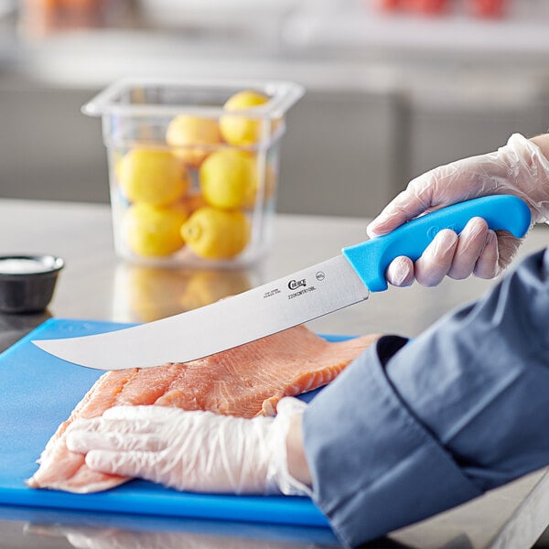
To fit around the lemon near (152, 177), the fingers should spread 7 cm.
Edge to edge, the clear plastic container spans 18 cm.
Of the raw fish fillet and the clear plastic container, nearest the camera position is the raw fish fillet.
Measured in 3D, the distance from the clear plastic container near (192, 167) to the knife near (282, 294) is 33 cm.
